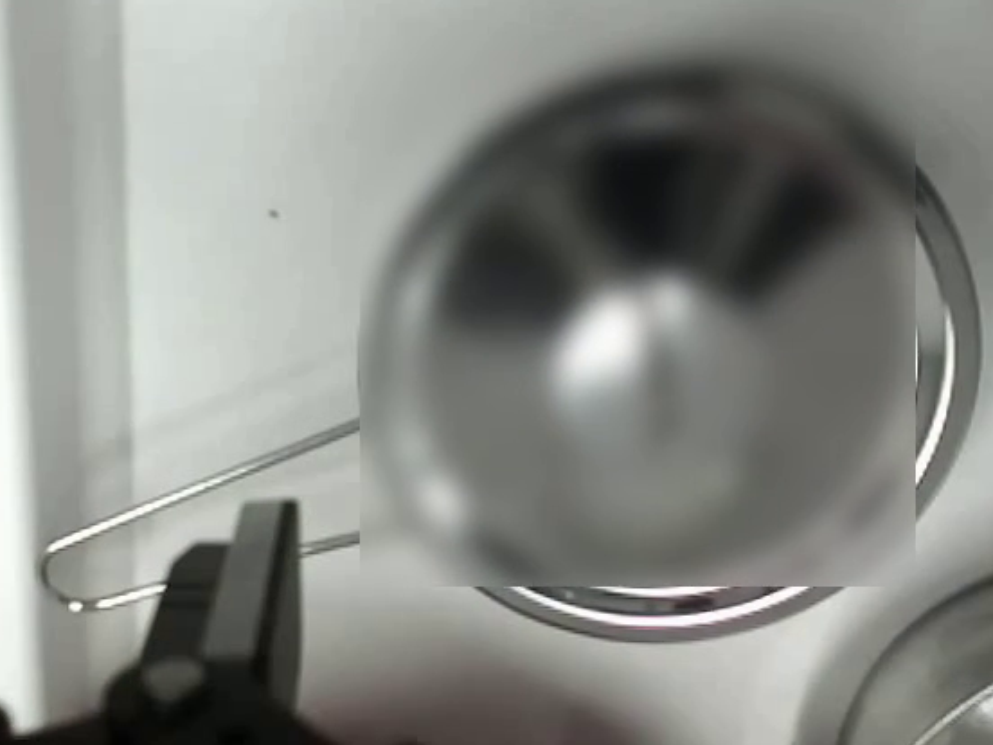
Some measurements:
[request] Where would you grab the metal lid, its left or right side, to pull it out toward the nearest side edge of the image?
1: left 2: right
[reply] 2: right
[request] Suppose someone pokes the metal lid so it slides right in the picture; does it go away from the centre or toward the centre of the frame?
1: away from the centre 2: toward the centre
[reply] 1: away from the centre
